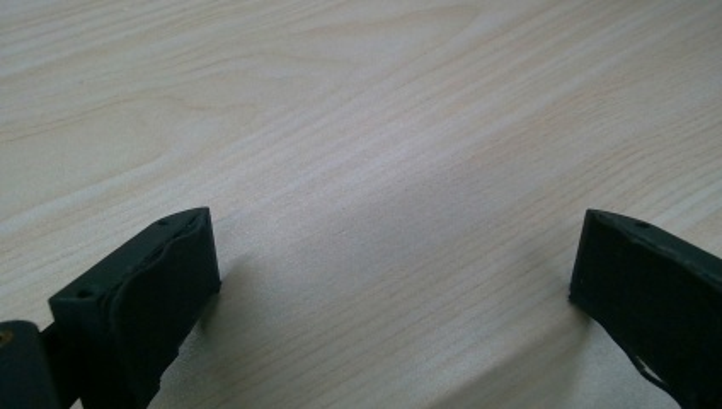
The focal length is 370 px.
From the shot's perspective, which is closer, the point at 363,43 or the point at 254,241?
the point at 254,241

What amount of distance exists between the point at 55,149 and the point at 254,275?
8.1 centimetres

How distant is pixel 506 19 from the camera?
141mm

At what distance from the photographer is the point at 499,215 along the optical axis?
104 millimetres

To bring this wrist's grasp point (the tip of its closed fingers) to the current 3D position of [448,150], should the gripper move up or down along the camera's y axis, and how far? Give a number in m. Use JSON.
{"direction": "up", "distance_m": 0.024}

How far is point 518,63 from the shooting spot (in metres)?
0.131

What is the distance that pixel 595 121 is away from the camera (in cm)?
11.9

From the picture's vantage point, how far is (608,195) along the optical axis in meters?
0.107

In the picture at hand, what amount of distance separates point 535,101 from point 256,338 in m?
0.112

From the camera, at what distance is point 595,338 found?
90mm

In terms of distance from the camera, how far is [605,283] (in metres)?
0.075

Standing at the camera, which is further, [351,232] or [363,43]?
[363,43]

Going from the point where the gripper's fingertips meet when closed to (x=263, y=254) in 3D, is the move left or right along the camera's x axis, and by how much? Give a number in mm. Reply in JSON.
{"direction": "left", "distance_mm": 36}

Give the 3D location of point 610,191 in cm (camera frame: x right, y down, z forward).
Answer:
(7.3, -0.4, 10.7)

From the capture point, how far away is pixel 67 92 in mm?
128

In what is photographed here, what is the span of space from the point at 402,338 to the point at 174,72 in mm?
118

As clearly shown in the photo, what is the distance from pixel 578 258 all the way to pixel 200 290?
8.3 centimetres

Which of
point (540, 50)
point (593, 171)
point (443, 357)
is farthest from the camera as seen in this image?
point (540, 50)

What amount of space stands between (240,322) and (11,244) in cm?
7.1

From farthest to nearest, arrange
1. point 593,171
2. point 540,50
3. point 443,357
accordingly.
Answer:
point 540,50, point 593,171, point 443,357

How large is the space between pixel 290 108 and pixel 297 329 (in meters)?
0.071

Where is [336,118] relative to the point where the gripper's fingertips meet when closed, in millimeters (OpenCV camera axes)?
(-18, -36, 7)

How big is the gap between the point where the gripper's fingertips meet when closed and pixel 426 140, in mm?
30

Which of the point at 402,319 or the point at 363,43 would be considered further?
the point at 363,43

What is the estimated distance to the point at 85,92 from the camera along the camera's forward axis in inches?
5.02

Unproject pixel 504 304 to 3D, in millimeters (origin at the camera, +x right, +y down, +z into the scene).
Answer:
(37, 25, 94)

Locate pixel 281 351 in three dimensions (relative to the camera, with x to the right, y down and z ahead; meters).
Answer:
(-0.019, 0.036, 0.089)
